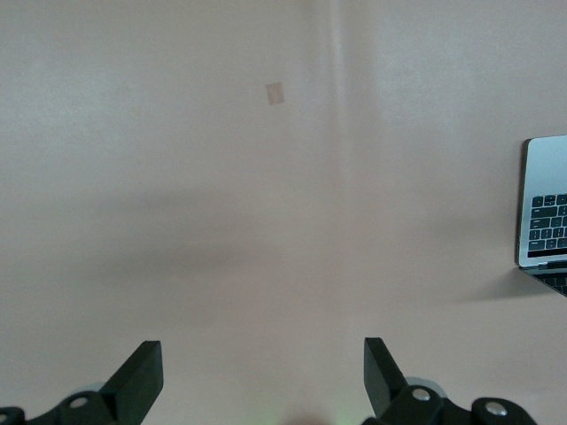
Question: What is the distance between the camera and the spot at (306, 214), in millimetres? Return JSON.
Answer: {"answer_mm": 538}

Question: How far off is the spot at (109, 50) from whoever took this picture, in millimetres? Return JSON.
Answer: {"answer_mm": 478}

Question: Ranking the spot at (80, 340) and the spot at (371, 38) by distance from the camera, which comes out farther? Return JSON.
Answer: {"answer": "spot at (80, 340)"}

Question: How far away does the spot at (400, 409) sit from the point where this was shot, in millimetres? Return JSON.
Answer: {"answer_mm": 98}

